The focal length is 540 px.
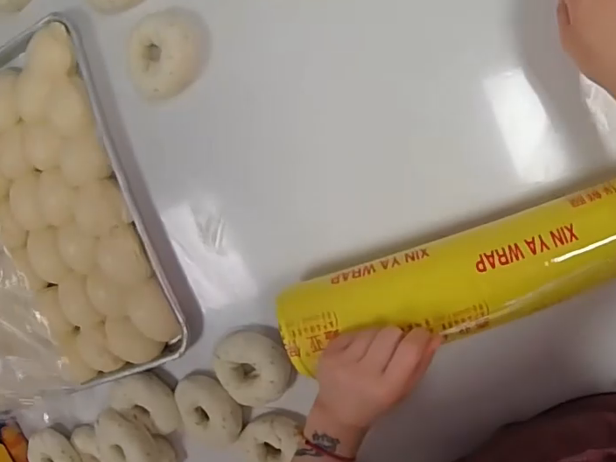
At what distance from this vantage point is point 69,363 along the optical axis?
0.599 m

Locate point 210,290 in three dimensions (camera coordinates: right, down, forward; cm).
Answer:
(-11.1, 6.8, 59.6)

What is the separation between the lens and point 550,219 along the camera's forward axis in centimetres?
44.4

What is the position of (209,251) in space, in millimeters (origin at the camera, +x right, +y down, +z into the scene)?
(-108, 25, 582)

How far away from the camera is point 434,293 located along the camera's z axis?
1.501 feet

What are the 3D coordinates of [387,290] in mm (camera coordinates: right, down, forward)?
(69, 53, 471)

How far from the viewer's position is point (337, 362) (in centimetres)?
44.0

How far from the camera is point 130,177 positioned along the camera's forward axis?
0.561m

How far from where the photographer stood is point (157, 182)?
0.567m

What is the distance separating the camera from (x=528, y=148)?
1.612 ft

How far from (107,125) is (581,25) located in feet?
1.566

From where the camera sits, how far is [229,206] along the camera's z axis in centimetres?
55.9

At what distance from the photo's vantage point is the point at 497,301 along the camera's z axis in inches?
17.67

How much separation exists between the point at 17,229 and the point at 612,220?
641 mm
